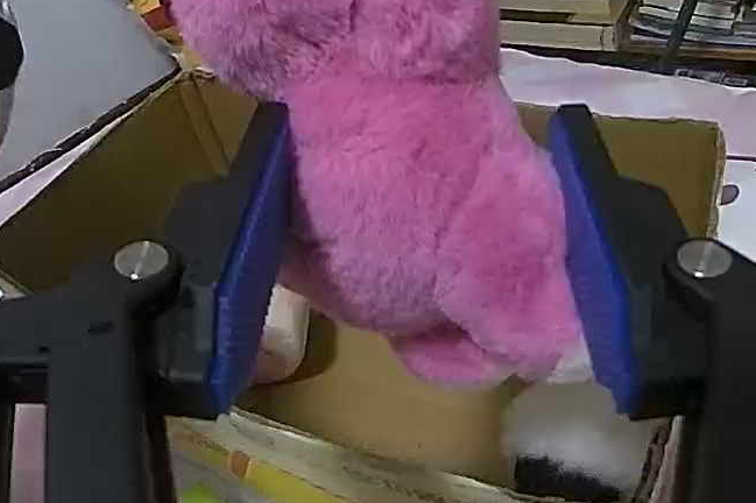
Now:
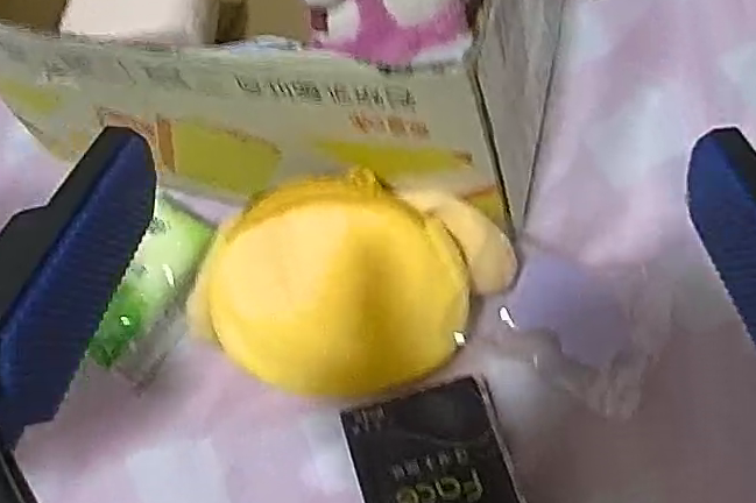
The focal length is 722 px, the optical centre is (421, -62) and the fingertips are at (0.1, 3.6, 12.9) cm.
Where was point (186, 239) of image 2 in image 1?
out of view
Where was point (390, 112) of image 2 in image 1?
out of view
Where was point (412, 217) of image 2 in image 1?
out of view
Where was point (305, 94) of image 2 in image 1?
[426, 498]
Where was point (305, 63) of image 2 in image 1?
[437, 481]
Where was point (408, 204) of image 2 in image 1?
out of view
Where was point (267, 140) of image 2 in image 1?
out of view
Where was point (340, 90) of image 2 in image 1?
out of view
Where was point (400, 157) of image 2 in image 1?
out of view
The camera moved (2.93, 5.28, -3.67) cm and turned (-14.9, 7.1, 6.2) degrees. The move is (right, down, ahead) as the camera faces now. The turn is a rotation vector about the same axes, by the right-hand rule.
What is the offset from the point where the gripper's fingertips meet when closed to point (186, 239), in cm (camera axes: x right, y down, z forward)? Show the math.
Match in image 1: out of view, so can't triangulate
Estimated depth ≈ 25.3 cm
Right of the camera ≈ -9.1 cm
Down from the camera ≈ 11.7 cm
Offset = (right, down, depth) - fingertips = (-9.1, 11.7, 25.3) - (0.1, 3.6, 12.9) = (-9.2, 8.1, 12.4) cm
Between the fingers? no
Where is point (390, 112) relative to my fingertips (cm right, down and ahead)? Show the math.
Match in image 1: out of view, so can't triangulate
Estimated depth ≈ 20.1 cm
Right of the camera ≈ -0.9 cm
Down from the camera ≈ 5.0 cm
Offset = (right, down, depth) - fingertips = (-0.9, 5.0, 20.1) - (0.1, 3.6, 12.9) = (-1.0, 1.4, 7.2) cm
Between the fingers? no
